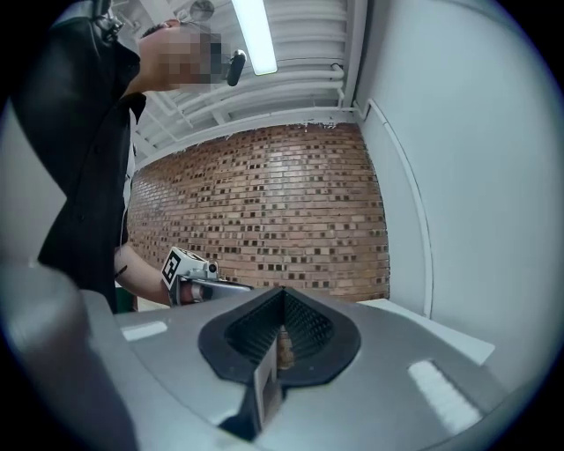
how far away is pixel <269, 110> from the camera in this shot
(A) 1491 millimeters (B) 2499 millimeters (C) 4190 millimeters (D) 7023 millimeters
A
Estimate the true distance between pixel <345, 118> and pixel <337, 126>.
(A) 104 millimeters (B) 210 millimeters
B
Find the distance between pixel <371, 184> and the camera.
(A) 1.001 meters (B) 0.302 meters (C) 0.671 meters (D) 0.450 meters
A
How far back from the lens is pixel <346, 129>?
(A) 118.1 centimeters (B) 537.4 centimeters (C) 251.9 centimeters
A
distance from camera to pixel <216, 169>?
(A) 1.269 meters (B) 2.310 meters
A
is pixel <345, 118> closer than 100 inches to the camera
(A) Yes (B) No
A
